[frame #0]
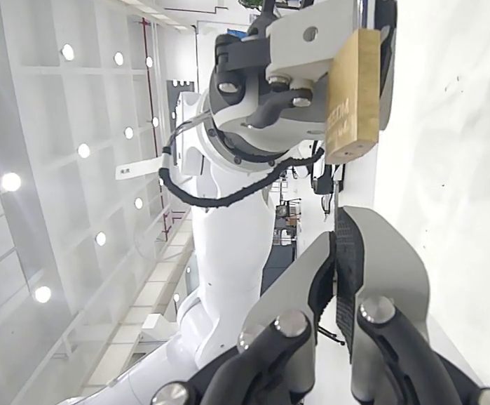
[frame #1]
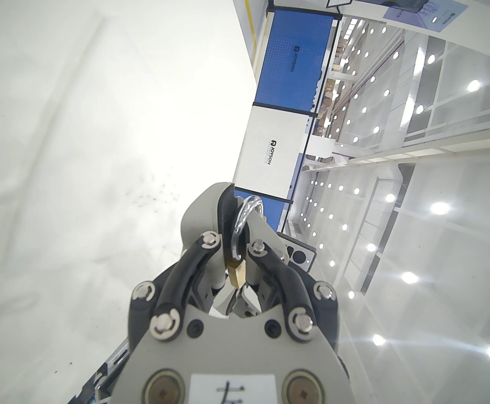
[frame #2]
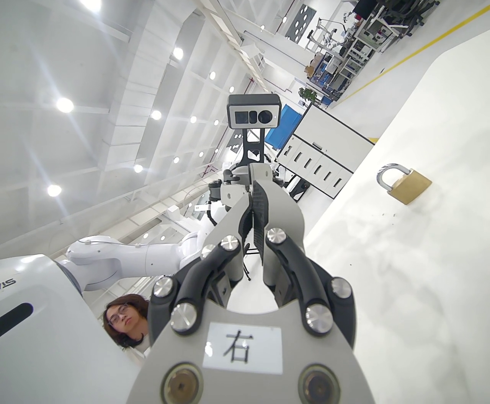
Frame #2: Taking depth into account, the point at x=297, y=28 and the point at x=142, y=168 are 248.8 in apart.
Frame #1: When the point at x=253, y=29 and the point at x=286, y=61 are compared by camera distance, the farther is the point at x=286, y=61.
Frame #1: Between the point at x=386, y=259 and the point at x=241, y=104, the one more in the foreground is the point at x=241, y=104.
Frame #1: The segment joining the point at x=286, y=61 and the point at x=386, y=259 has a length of 300.2 in.
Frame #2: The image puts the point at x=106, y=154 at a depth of 143.2 in.
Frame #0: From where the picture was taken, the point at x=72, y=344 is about 227.7 in away.
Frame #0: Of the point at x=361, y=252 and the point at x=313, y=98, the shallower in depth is the point at x=361, y=252.
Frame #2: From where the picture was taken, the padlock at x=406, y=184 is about 9.9 in away.
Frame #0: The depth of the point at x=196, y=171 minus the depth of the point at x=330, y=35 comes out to 8.1 in.
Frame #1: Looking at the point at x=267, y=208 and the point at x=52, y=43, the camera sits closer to the point at x=52, y=43.
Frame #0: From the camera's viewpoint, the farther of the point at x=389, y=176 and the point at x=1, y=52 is the point at x=1, y=52.
